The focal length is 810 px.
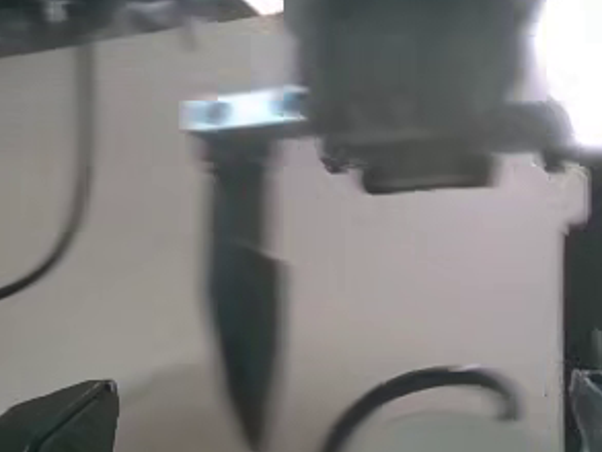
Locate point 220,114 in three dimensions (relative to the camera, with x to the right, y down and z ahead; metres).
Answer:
(-0.020, -0.027, 0.201)

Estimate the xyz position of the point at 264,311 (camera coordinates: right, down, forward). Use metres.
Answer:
(-0.009, 0.021, 0.197)

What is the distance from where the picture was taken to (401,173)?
19.2cm

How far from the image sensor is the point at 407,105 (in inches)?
6.65

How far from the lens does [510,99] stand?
0.170 meters

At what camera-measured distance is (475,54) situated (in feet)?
0.543

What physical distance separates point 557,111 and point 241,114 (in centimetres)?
7.1

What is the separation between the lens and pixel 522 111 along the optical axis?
0.568ft

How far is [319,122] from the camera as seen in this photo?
17.6 centimetres

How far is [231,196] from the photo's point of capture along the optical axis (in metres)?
0.199

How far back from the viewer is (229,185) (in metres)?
0.199

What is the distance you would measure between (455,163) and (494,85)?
25 millimetres

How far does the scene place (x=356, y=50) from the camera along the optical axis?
6.55 inches

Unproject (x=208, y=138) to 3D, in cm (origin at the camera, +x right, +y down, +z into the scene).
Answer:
(-2.2, -2.1, 20.0)
